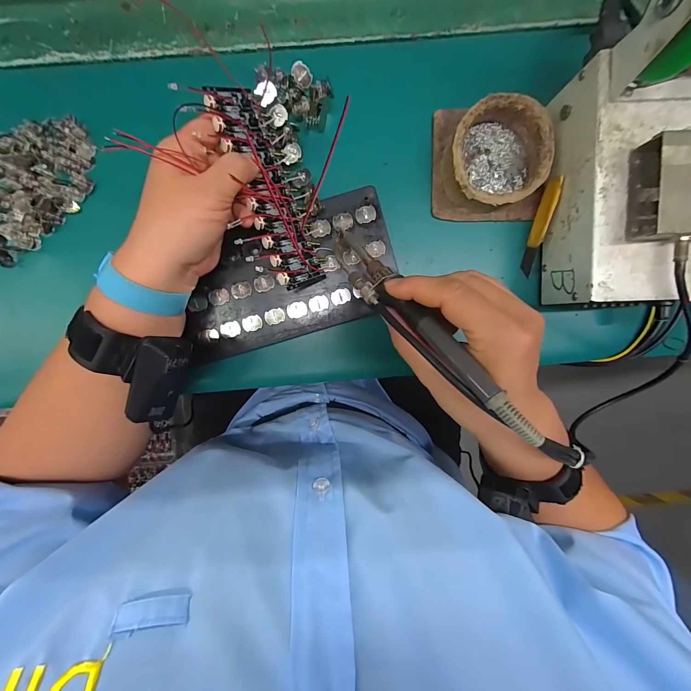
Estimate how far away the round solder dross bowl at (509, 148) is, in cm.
28.3
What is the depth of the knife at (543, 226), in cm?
29.1
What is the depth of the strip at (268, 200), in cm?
27.4
